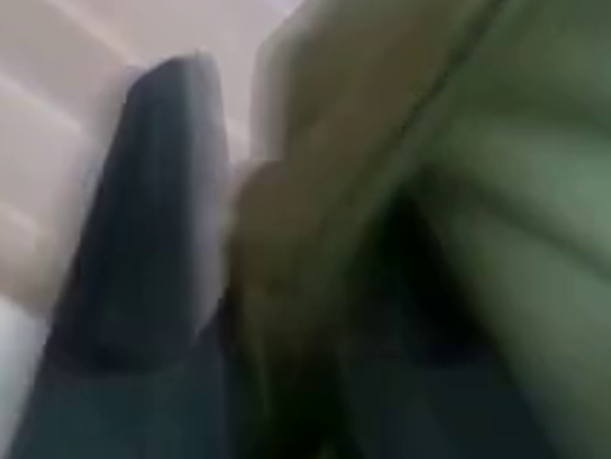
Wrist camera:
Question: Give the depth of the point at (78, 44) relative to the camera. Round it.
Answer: The depth is 74 cm.

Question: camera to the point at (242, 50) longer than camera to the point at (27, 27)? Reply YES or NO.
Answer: YES.

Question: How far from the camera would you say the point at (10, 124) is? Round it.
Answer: The depth is 69 cm.

